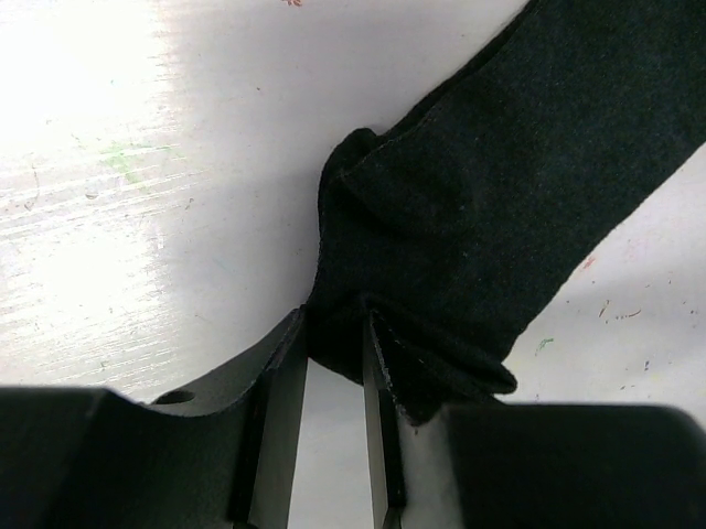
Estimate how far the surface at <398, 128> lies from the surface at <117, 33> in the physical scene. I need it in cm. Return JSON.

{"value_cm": 7.9}

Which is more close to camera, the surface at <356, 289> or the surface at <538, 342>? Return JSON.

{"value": "surface at <356, 289>"}

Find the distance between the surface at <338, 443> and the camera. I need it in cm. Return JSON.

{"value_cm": 17.9}

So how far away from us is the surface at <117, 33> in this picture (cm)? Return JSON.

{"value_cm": 10.7}

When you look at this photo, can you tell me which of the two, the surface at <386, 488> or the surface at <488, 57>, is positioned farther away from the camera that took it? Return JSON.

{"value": "surface at <488, 57>"}

